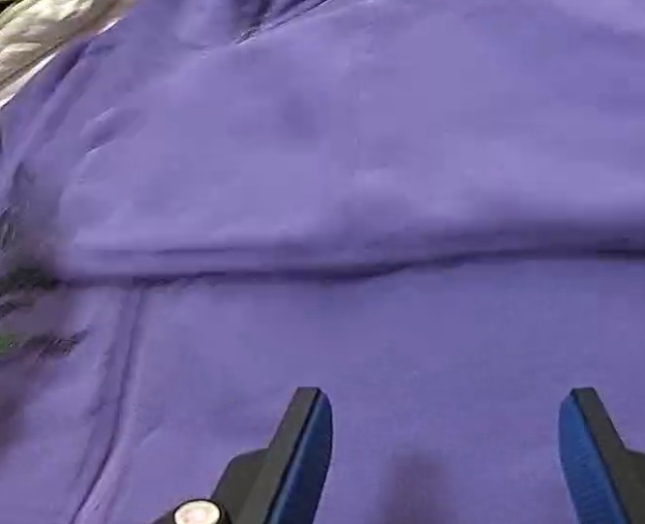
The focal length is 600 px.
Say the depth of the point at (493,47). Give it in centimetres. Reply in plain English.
The range from the camera to the point at (493,47) is 23.8 centimetres.
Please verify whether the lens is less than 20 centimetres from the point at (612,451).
Yes
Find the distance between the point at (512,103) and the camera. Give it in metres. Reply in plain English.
The range from the camera to the point at (512,103) is 0.219 metres.
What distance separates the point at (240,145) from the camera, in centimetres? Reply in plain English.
Relative to the camera, the point at (240,145) sits at a depth of 27.4 centimetres.
